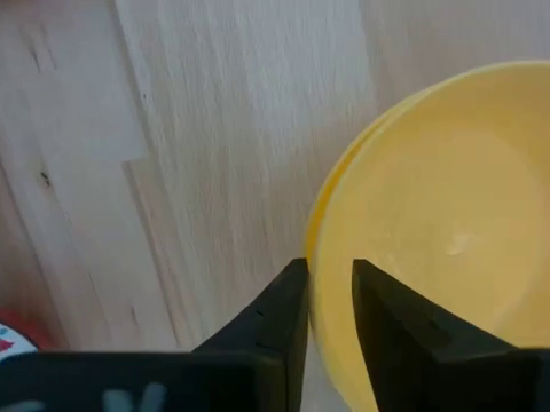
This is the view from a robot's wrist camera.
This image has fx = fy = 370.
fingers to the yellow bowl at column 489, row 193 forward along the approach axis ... 0.035 meters
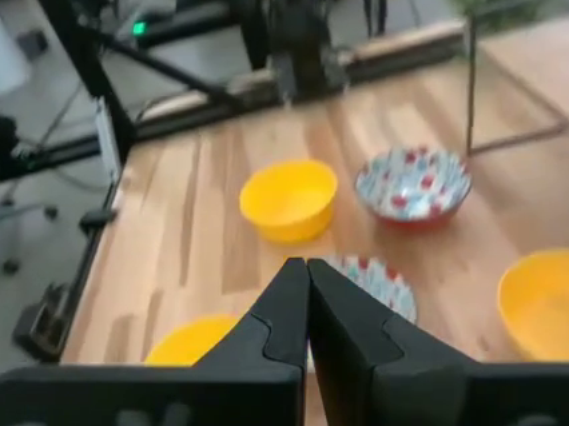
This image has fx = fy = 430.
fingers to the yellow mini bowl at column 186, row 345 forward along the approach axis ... 0.232 meters
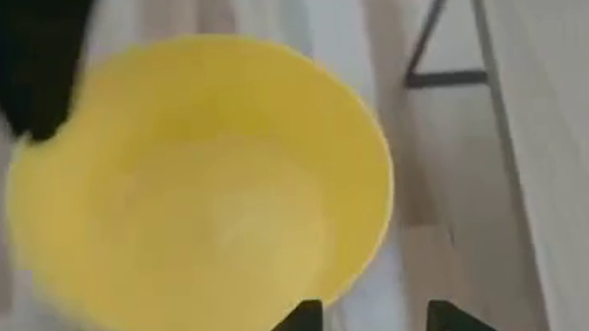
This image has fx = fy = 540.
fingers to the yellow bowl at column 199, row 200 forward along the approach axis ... 0.093 meters
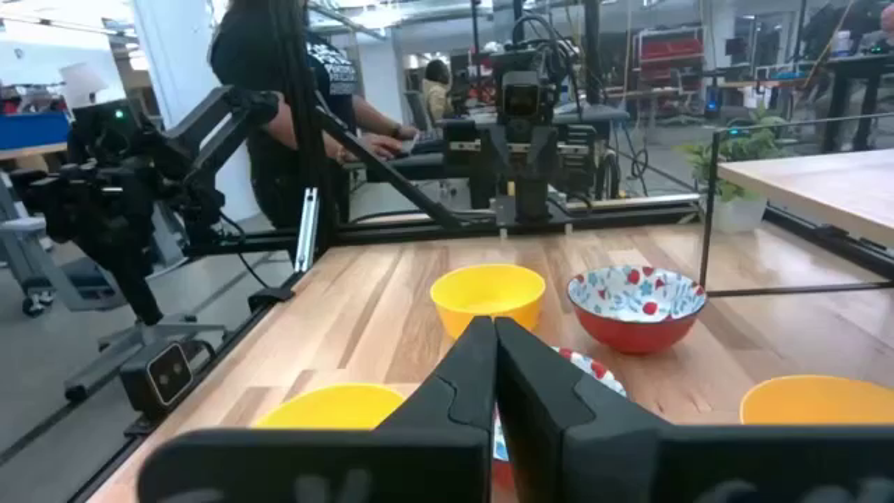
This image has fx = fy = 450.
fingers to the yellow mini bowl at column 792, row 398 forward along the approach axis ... 0.143 meters
